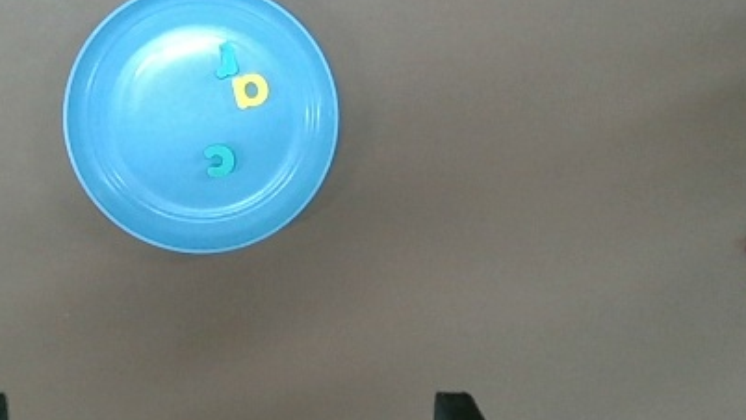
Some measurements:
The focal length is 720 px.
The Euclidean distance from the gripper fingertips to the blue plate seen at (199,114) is 38 cm.
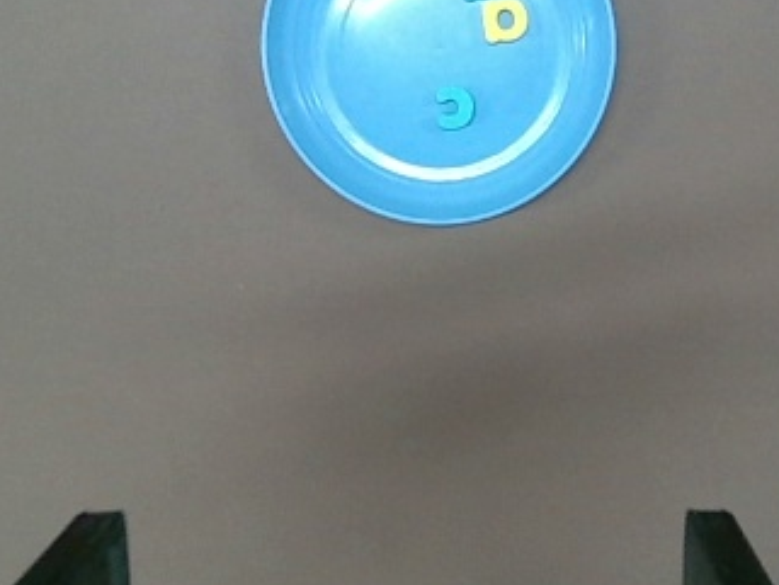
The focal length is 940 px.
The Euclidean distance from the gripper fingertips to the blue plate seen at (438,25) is 40 cm.
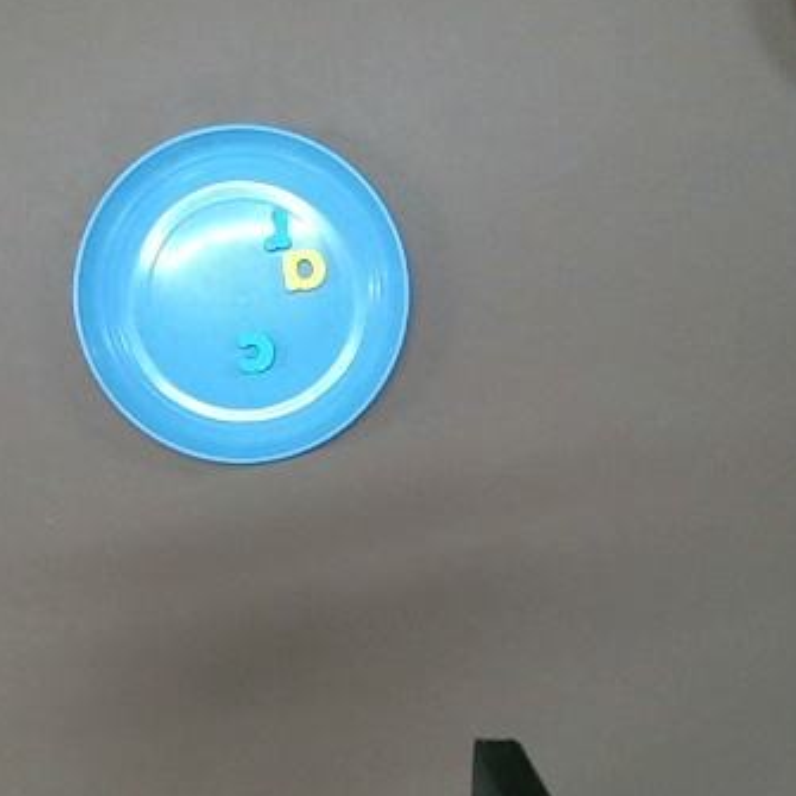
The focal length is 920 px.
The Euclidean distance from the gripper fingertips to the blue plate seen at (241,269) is 42 cm.
